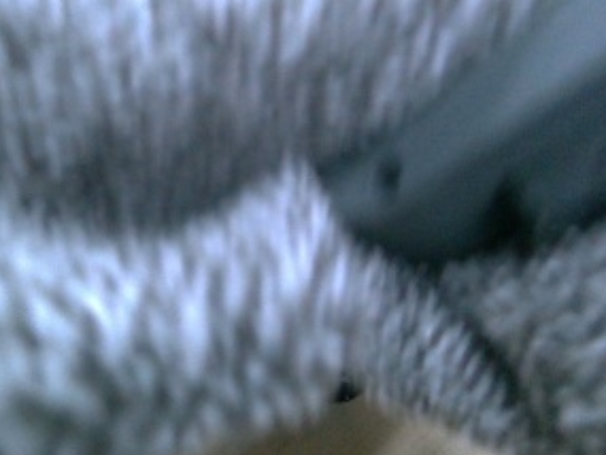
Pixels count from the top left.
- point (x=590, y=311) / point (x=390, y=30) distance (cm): 2.9
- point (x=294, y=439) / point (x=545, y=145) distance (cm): 7.7
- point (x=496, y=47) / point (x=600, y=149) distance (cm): 1.2
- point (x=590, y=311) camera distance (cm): 4.2
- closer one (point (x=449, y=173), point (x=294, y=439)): point (x=449, y=173)
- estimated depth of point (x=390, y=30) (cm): 3.9
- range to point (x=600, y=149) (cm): 3.9
